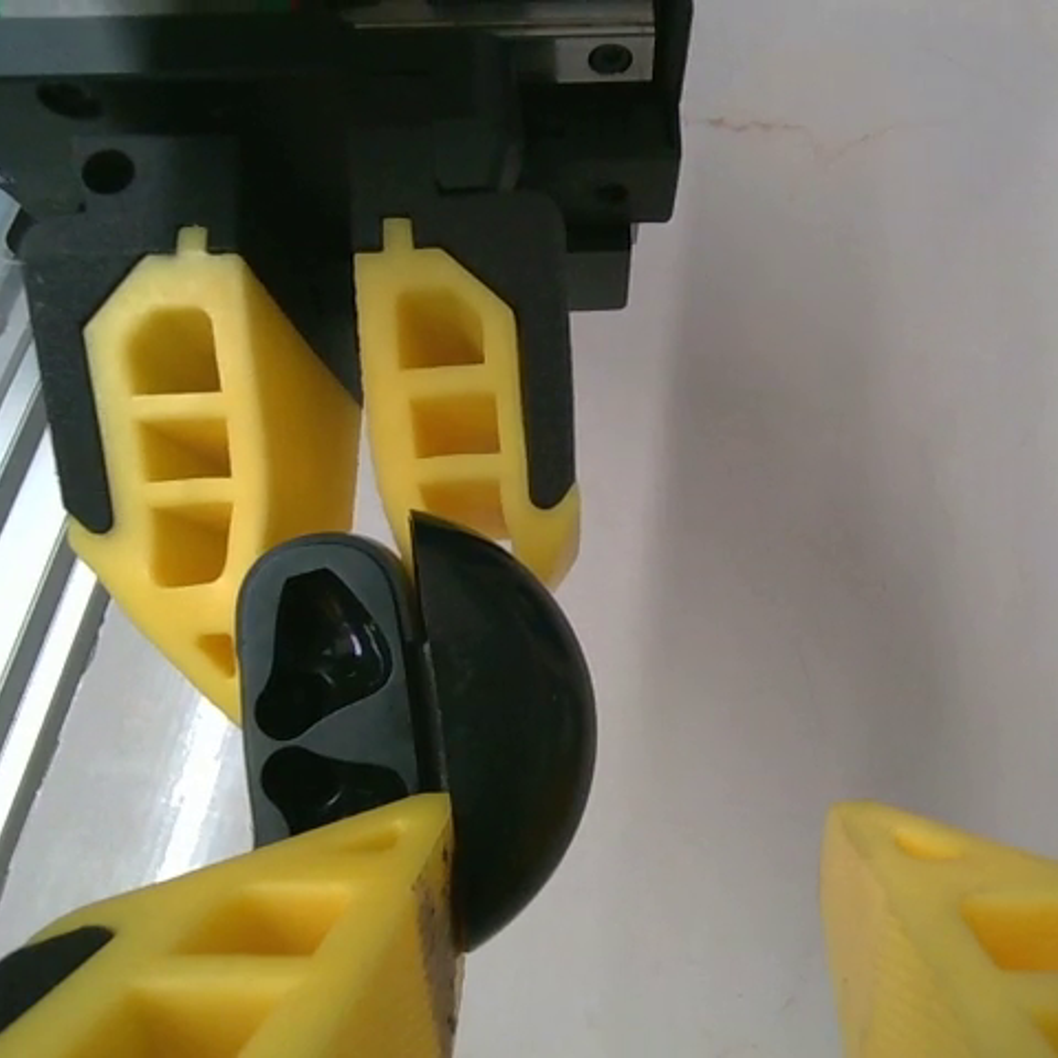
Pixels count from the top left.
At its longest, the domed lid located at (516,706) measures roughly 38 millimeters.
The depth of the domed lid located at (516,706) is 91 millimeters.
The true width of the domed lid located at (516,706) is 16 millimeters.
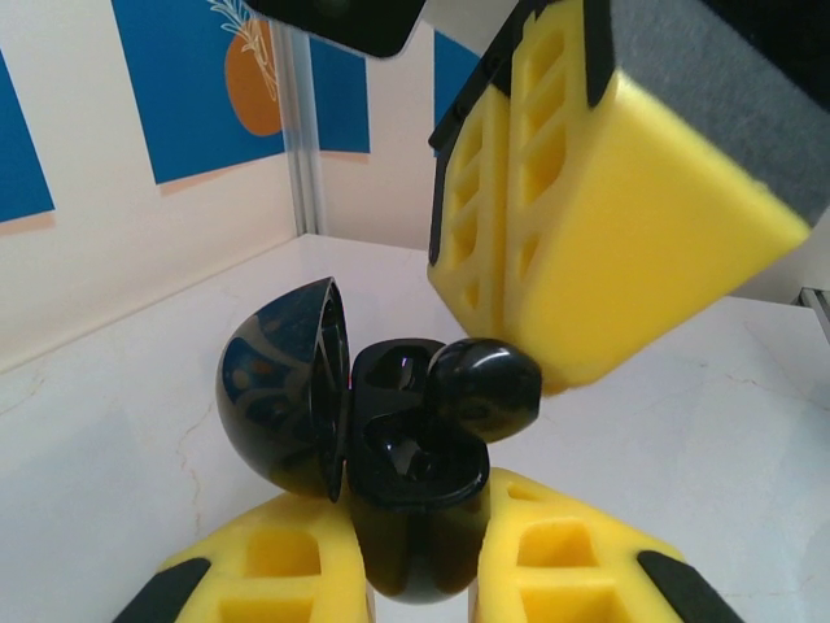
The depth of the black case located at (402,454) is 81 millimeters.
The true width of the black earbud located at (483,387) is 17 millimeters.
